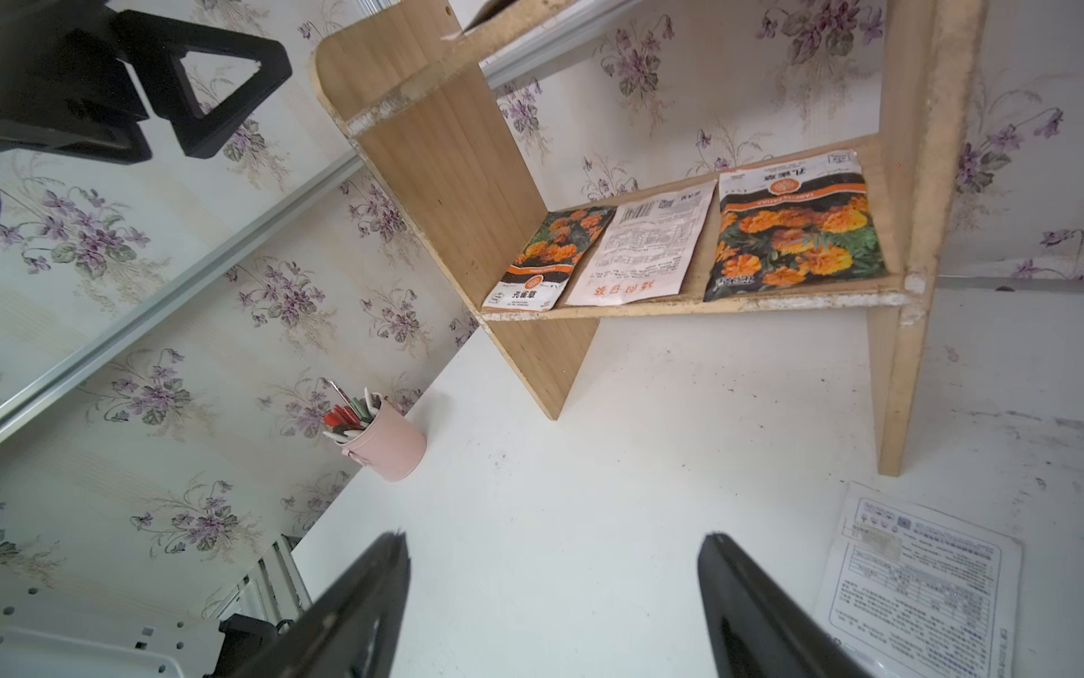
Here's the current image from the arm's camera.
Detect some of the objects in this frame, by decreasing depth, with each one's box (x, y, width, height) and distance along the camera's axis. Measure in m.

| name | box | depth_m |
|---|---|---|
| pink pen cup | [340, 400, 86, 82] | 0.612 |
| orange flower seed packet | [483, 206, 134, 105] | 0.435 |
| wooden shelf | [312, 0, 264, 136] | 0.344 |
| orange flower seed packet | [704, 150, 183, 152] | 0.294 |
| wooden shelf | [479, 135, 431, 186] | 0.234 |

